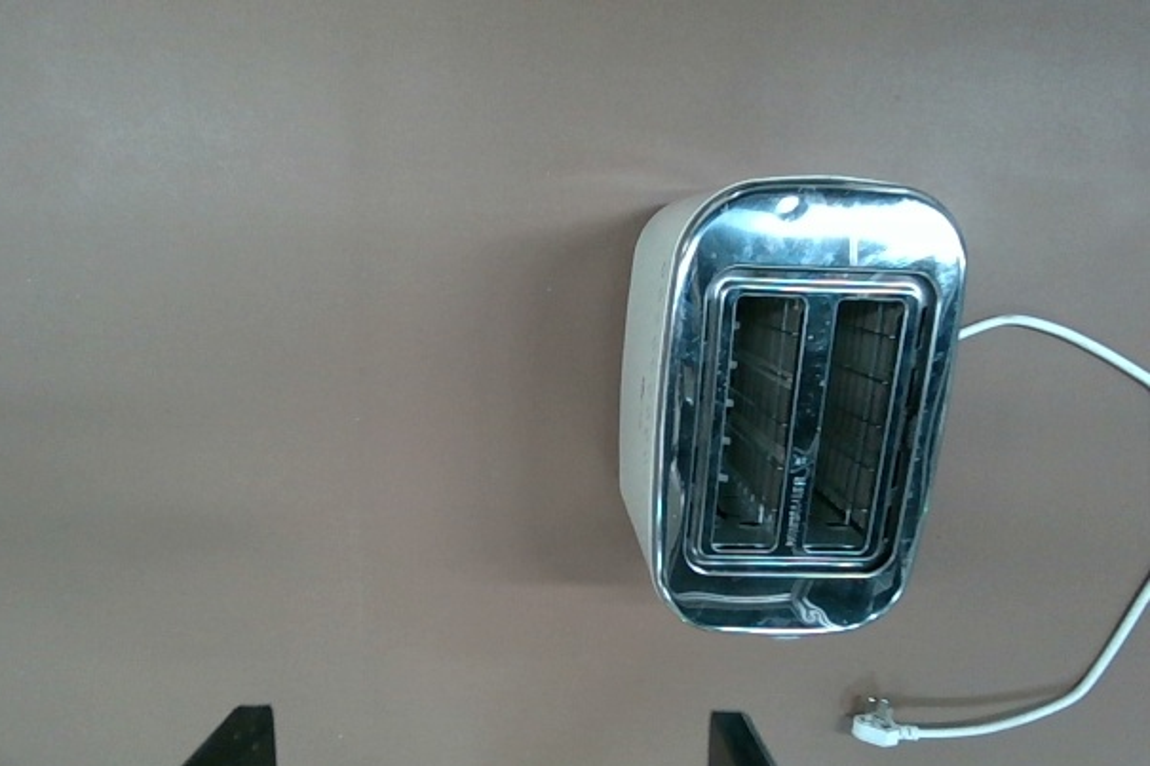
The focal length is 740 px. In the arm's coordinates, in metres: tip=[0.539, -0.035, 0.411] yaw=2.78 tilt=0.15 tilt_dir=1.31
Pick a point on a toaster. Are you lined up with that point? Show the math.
Toaster: pixel (801, 428)
Going straight down, the gripper lands at: (518, 397)
Offset right in the picture: about 0.151 m
Offset up in the picture: about 0.014 m (measured in the arm's xy plane; from this camera angle, the point appears below the landing spot)
Picture right, in the arm's axes = (cos(yaw), sin(yaw)) = (cos(2.78), sin(2.78)) = (-0.935, 0.354)
Picture up, in the arm's axes = (-sin(yaw), cos(yaw)) = (-0.354, -0.935)
Move = offset right * picture right + offset up * picture up = 0.151 * (-0.935, 0.354) + 0.014 * (-0.354, -0.935) = (-0.146, 0.040) m
Target = tip + move = (0.539, -0.035) + (-0.146, 0.040) = (0.393, 0.005) m
Distance to move = sqrt((-0.146)^2 + 0.040^2) = 0.151 m
Lined up (within 0.02 m)? 0.151 >= 0.02, so no
